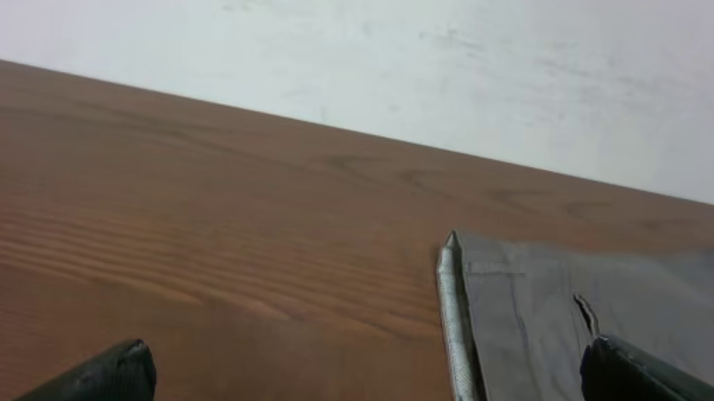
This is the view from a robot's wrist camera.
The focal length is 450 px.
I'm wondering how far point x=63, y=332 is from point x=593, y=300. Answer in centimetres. 41 centimetres
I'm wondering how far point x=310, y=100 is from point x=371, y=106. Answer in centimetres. 8 centimetres
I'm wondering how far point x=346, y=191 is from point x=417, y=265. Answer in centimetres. 12 centimetres
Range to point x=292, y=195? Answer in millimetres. 453 millimetres
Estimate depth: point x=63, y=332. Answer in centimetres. 28 centimetres
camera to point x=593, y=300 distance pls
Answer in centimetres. 40 centimetres
